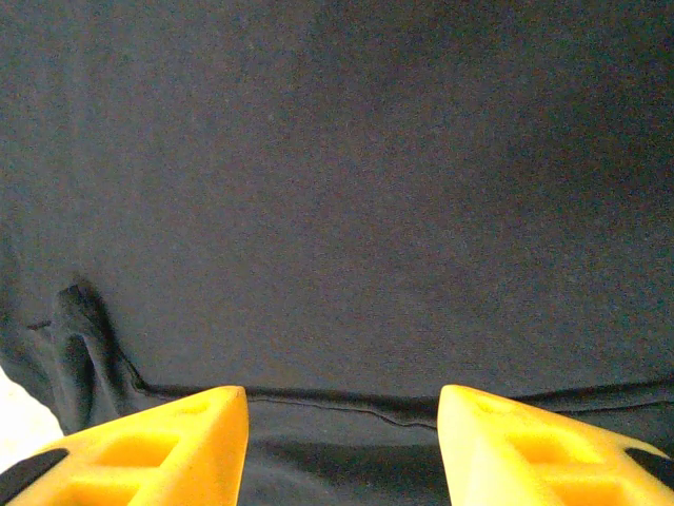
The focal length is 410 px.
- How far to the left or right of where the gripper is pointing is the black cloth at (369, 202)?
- right: 9 millimeters
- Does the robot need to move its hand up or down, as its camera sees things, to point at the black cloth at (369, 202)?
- up
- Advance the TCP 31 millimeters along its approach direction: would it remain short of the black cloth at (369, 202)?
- yes
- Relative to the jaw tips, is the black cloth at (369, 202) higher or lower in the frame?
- higher
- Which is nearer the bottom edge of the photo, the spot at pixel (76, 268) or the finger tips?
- the finger tips
